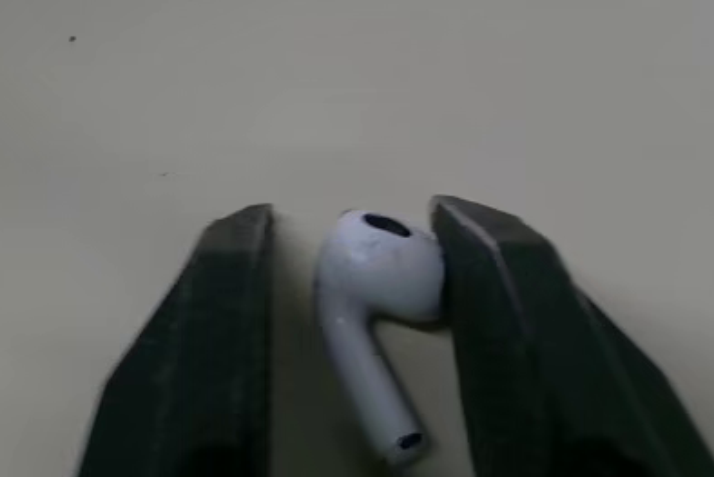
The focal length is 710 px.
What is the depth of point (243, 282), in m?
0.07
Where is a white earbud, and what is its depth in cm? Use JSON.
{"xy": [377, 298], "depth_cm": 9.0}
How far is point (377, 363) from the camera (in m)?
0.09
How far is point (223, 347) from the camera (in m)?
0.07
